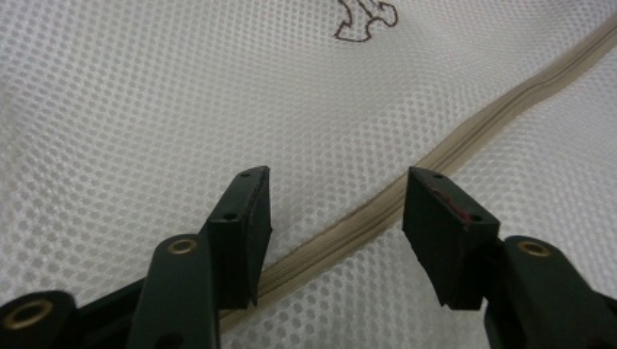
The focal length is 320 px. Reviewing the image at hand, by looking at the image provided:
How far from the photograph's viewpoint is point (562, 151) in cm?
15.3

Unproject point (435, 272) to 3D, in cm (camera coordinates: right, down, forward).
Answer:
(3.4, 2.6, 8.4)

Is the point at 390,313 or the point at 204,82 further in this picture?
the point at 204,82

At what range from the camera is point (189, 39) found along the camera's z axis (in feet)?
0.548

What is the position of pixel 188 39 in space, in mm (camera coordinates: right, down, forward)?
(-64, -72, 167)

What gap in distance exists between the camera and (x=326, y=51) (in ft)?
0.579

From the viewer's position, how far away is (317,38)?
0.582 feet

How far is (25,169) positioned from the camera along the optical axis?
3.97 inches

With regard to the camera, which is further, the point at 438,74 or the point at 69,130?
the point at 438,74

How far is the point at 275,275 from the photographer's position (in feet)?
0.336

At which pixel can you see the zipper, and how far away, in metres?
[494,117], 0.162 metres

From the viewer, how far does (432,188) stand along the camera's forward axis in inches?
3.42

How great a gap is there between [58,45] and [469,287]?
181mm

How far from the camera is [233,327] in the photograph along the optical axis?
92 mm

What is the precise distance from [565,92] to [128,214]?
0.225 meters

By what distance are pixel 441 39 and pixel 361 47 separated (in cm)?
5.3

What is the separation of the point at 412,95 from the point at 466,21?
85 mm

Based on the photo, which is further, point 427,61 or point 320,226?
point 427,61
